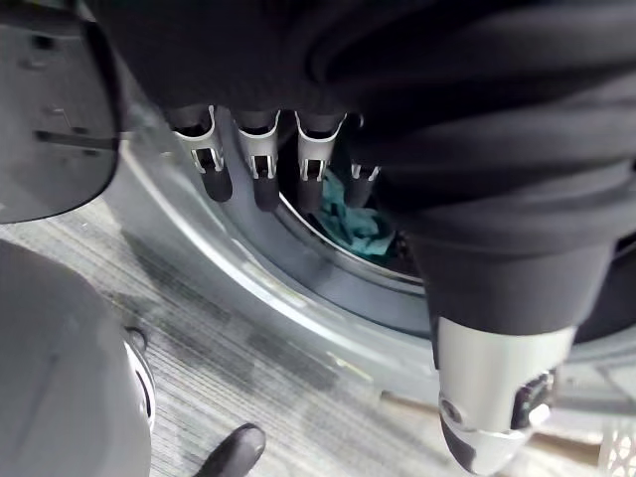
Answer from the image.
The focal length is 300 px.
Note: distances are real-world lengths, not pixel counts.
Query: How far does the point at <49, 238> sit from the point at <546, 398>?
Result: Around 68.0 cm, point to point.
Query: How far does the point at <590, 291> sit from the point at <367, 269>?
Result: Around 26.7 cm, point to point.
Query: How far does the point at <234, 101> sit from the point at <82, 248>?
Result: Around 59.8 cm, point to point.
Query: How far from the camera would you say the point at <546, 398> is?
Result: The depth is 8.9 cm.
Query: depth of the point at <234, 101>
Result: Its depth is about 7.8 cm.
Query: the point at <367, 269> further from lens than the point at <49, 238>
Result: no
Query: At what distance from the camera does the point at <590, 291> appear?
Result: 7.3 cm, roughly.
